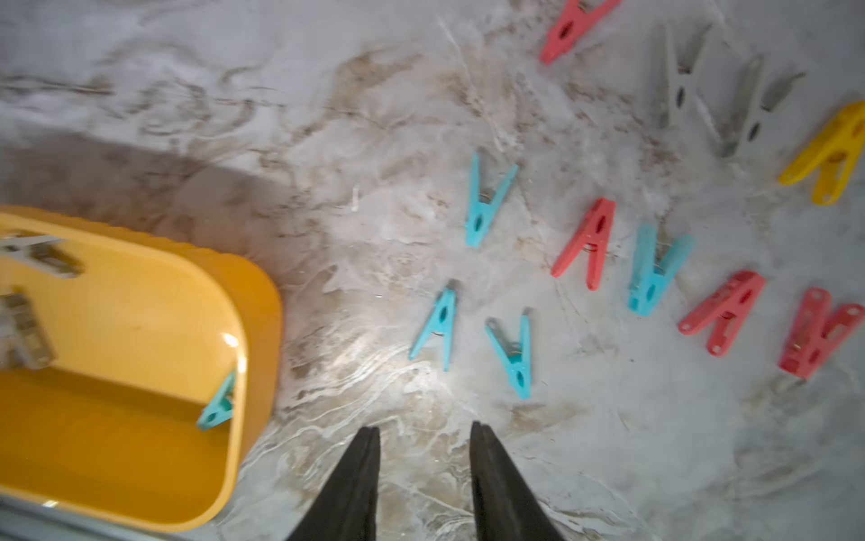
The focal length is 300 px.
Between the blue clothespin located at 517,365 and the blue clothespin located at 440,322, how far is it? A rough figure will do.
Roughly 6 cm.
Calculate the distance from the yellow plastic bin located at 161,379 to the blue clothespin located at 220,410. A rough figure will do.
Roughly 6 cm.
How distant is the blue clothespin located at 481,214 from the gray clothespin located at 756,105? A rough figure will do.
Roughly 17 cm.
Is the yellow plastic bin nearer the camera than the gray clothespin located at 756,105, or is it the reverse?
The gray clothespin.
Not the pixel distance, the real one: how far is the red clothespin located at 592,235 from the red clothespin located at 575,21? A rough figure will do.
Roughly 12 cm.
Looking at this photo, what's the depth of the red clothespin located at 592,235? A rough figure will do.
Roughly 20 cm.
